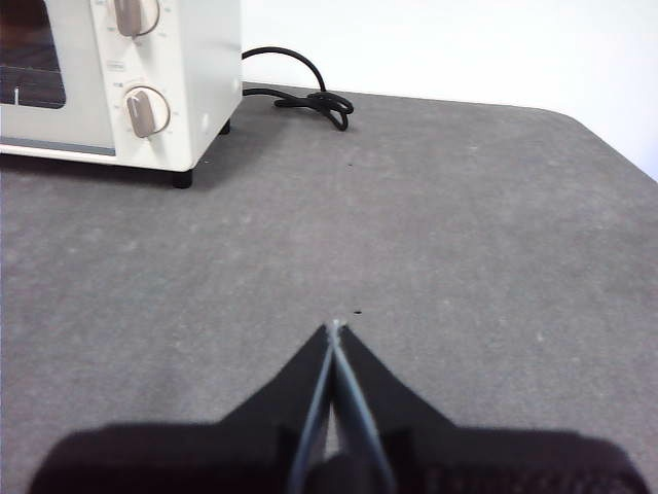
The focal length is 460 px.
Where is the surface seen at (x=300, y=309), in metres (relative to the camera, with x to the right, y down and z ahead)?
(-0.025, 0.043, 0.314)

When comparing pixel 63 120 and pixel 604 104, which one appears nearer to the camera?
pixel 63 120

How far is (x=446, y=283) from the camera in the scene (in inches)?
14.02

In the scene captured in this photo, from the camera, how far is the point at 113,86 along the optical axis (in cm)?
36.2

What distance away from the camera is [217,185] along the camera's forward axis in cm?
44.7

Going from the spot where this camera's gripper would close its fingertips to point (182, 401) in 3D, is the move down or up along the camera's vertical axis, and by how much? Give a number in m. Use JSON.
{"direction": "down", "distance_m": 0.053}

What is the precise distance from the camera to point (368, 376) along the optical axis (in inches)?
3.82

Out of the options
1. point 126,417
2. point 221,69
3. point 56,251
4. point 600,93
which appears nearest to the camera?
point 126,417

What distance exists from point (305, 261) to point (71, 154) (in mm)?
225

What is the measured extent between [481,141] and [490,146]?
17mm

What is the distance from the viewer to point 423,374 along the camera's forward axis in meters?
0.278

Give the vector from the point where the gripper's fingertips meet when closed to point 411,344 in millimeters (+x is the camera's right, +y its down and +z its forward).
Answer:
(47, 34, 175)

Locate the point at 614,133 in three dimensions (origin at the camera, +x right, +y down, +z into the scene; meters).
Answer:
(0.471, -0.191, 0.791)

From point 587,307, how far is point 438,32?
1.713 feet

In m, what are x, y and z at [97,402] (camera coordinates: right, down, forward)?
(-0.123, 0.081, 0.239)

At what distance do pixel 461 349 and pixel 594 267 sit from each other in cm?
17.6

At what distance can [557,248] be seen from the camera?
16.32 inches

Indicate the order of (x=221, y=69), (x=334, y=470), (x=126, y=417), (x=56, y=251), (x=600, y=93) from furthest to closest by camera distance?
(x=600, y=93)
(x=221, y=69)
(x=56, y=251)
(x=126, y=417)
(x=334, y=470)

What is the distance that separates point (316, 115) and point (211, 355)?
0.452 m

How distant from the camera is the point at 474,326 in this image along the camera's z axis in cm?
31.9

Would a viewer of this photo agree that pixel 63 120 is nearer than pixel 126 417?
No

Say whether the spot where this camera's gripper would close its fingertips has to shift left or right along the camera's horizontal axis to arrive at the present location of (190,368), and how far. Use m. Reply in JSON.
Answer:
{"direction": "left", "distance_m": 0.084}

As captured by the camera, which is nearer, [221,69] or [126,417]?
[126,417]

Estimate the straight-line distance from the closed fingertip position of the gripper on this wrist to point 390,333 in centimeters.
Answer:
18.7

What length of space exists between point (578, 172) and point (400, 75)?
325 millimetres

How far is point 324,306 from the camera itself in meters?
0.320

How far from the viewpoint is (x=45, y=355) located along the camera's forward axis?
0.853ft
